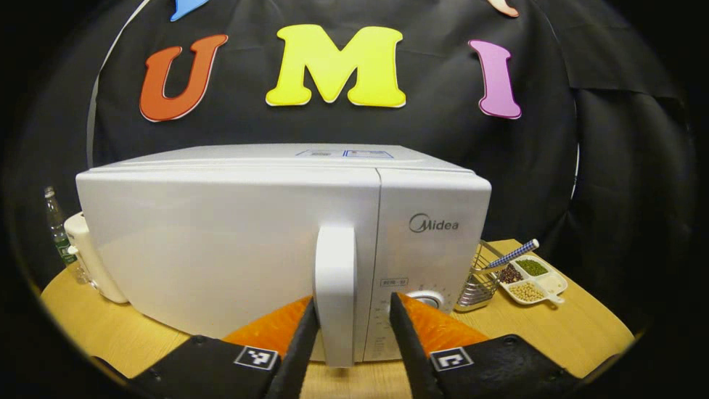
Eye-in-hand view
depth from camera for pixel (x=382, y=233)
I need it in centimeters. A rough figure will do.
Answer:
13 cm
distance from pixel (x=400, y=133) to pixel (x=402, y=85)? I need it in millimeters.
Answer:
147 mm
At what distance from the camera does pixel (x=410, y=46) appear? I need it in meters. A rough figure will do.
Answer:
0.49 m
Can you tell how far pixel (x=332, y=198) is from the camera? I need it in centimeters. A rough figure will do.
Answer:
12 cm
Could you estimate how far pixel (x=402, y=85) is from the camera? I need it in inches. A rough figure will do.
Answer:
20 in
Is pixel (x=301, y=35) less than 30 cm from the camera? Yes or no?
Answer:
no
